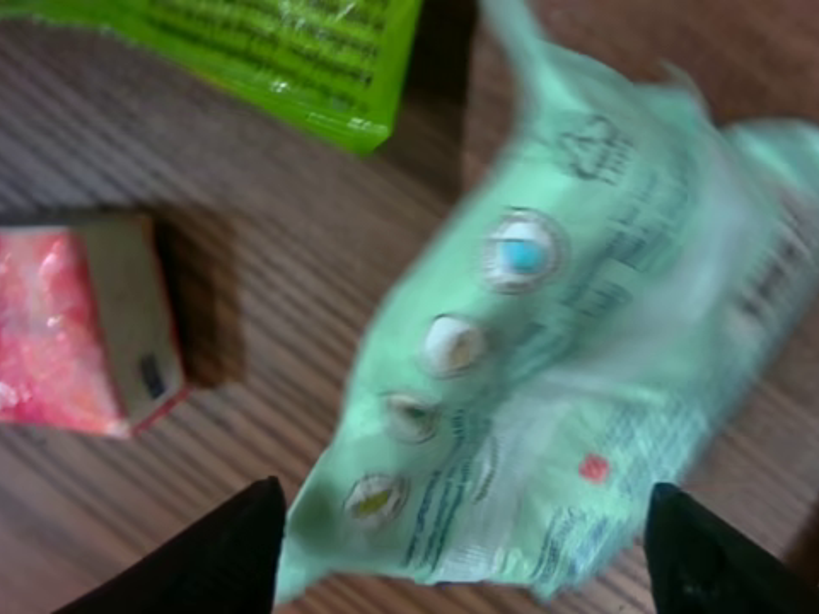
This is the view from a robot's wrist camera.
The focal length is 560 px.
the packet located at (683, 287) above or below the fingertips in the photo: above
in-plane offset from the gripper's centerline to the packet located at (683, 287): right: 4.2 centimeters, then up: 3.0 centimeters
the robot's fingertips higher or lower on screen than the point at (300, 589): higher
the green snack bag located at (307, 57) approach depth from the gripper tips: 4.4 centimeters
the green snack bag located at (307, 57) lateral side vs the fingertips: left
